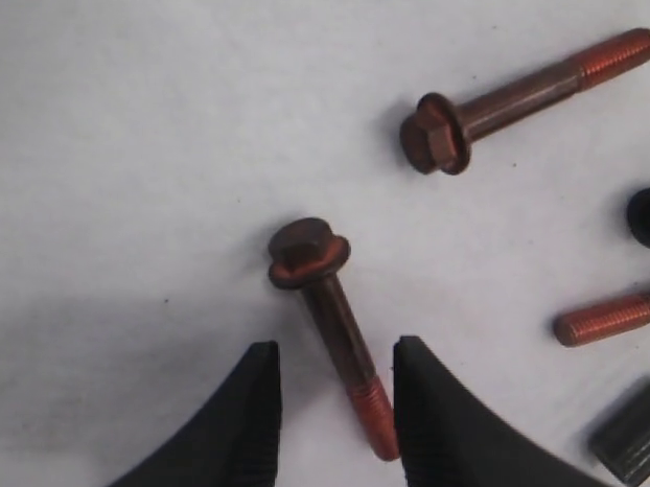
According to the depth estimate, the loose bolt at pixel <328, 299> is 12.7 cm from the camera.
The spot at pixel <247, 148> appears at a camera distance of 12.2 cm.
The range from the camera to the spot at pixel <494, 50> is 12.9 cm.
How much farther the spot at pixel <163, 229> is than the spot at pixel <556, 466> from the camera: 5.3 cm.
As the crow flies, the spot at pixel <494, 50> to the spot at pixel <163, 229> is 9.4 cm.
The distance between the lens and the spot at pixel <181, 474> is 7.2 cm.
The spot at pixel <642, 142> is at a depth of 14.8 cm.
